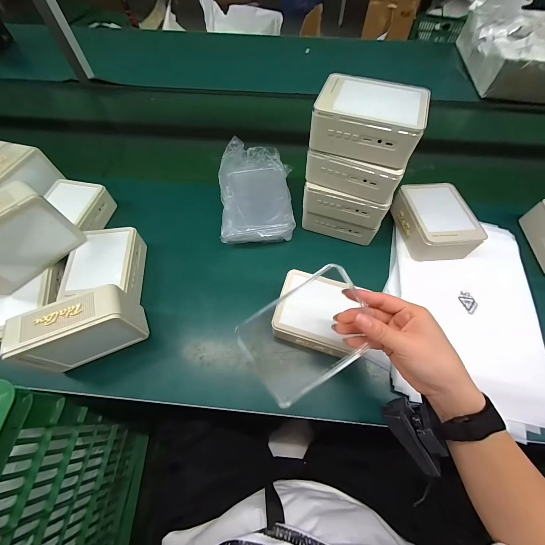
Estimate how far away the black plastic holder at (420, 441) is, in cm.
26.4
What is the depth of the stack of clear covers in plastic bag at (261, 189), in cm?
49.1
